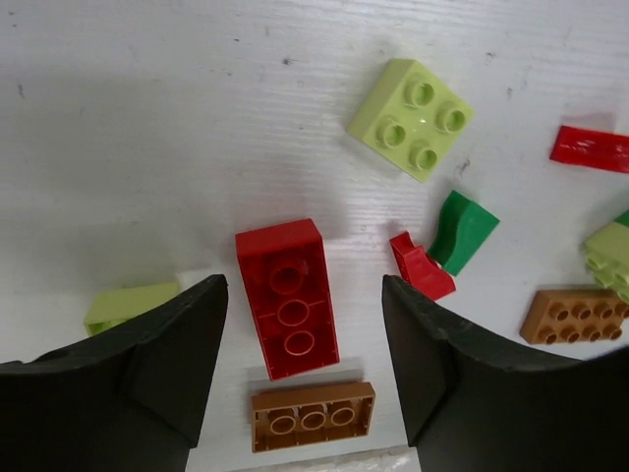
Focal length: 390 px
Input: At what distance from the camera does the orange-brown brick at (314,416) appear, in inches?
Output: ~8.0 inches
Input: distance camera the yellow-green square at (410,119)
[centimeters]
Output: ~13.4 centimeters
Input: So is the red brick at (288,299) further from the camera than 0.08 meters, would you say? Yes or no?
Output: Yes
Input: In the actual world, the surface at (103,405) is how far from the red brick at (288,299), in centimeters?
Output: ~8.8 centimeters
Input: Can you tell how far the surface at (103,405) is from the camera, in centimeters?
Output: ~6.7 centimeters
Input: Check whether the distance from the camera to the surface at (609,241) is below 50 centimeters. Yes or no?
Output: Yes
